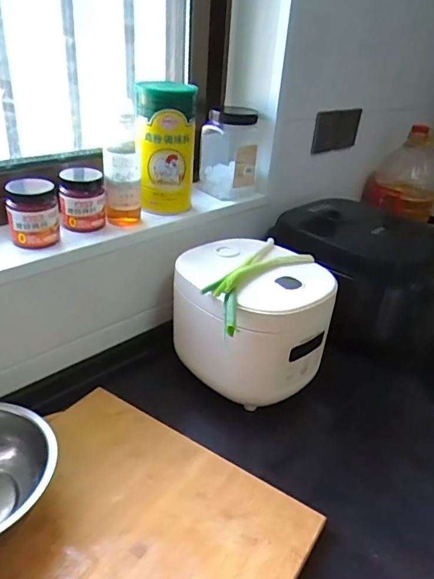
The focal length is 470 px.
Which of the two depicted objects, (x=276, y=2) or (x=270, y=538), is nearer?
(x=270, y=538)

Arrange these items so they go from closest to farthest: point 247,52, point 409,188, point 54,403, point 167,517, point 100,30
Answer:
point 167,517, point 54,403, point 100,30, point 247,52, point 409,188

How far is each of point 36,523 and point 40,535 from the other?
1.7 centimetres

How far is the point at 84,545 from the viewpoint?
513 millimetres

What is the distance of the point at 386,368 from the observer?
1018 millimetres

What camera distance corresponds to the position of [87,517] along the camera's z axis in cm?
54.2

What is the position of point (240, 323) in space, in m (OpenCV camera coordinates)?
(0.032, 0.046, 0.637)

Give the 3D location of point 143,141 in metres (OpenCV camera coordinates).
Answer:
(-0.117, -0.234, 0.746)

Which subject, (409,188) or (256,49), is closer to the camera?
(256,49)

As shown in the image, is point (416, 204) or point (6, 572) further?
point (416, 204)

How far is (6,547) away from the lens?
1.660ft

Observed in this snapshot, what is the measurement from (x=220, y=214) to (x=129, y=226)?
18.4 centimetres

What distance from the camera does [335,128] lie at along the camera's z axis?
3.359ft

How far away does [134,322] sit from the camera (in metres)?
0.833

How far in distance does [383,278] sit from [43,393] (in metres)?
0.599

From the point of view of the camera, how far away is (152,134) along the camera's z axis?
29.40 inches

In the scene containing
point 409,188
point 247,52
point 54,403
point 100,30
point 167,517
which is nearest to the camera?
point 167,517

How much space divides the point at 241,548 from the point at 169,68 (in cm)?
87.7

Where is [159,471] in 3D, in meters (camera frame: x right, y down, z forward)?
(-0.074, 0.235, 0.597)

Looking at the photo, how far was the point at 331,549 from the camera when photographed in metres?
0.546

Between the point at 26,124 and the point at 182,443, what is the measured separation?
0.792 m

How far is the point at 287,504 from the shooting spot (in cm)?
57.0

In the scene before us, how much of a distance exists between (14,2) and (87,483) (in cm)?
82.2
